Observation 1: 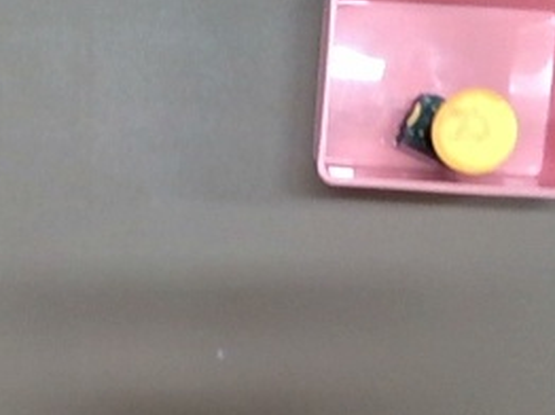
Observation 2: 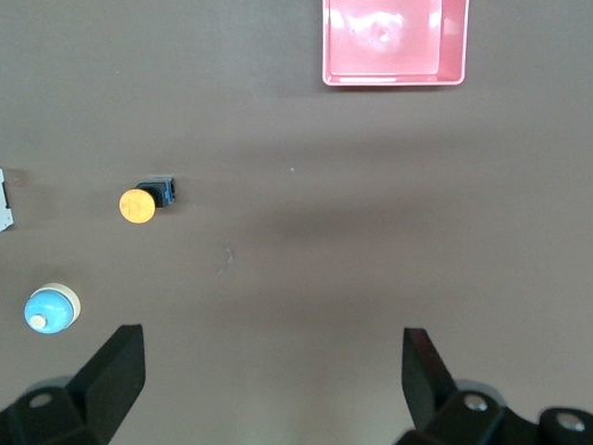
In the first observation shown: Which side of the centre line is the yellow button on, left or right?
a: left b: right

b: right

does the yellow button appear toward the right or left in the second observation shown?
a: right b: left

b: left

